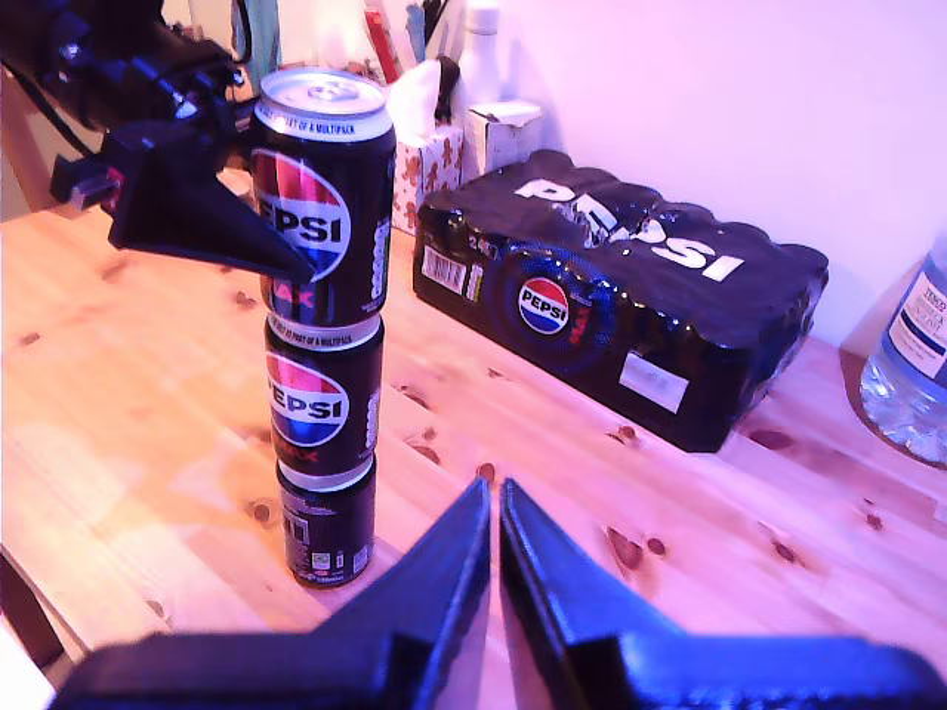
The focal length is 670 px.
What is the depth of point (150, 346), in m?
0.671
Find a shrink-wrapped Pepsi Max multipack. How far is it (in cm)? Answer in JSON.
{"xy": [669, 311], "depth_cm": 59.3}
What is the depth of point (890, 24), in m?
0.611
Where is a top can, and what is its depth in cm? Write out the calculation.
Position in the image: (307, 102)
Edges: (261, 96), (388, 116)
Apparent size = √((388 - 261)² + (116 - 96)²) = 129 px
Physical size ≈ 5.4 cm
Depth = focal length × physical size / apparent size = 670 × 5.4 / 129 = 28.0 cm
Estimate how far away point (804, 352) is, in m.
0.768
